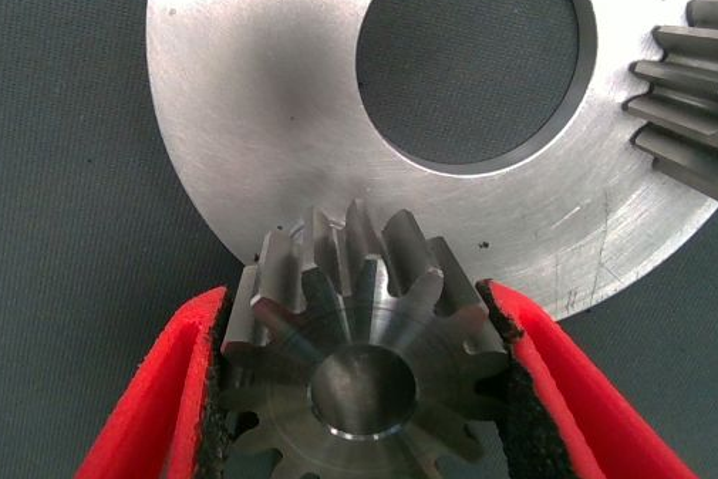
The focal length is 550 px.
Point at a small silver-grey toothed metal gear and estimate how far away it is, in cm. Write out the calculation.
Pixel: (360, 368)
Edge pixels: (228, 325), (476, 383)
Size in pixels = √((476 - 228)² + (383 - 325)²) = 255 px
True size ≈ 3.7 cm
Depth = focal length · true size / size in pixels = 550 · 3.7 / 255 = 8.0 cm
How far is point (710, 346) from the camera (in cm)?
13.8
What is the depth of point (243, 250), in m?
0.121
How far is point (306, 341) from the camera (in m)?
0.078
